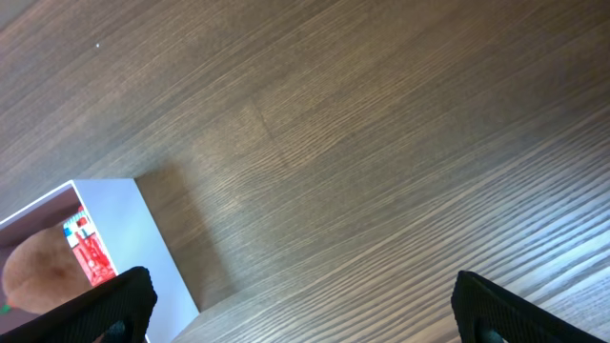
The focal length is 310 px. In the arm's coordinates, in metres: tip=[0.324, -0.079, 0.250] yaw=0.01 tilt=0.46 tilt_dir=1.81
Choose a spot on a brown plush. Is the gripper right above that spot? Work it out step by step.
Brown plush: at (45, 280)
Where the gripper would land: (329, 205)
Error right in the picture ~ -0.293 m
Error up in the picture ~ -0.078 m
Picture right, in the arm's axes = (cos(yaw), sin(yaw)) = (cos(0.01), sin(0.01)) = (1.000, 0.010)
Picture up, in the arm's axes = (-sin(yaw), cos(yaw)) = (-0.010, 1.000)
Move = error right * picture right + error up * picture up = -0.293 * (1.000, 0.010) + (-0.078) * (-0.010, 1.000) = (-0.292, -0.081) m
Target = tip + move = (0.324, -0.079) + (-0.292, -0.081) = (0.032, -0.160) m
Length of the move = sqrt((-0.292)**2 + (-0.081)**2) = 0.303 m
Lined up (within 0.02 m)? 0.303 >= 0.02, so no
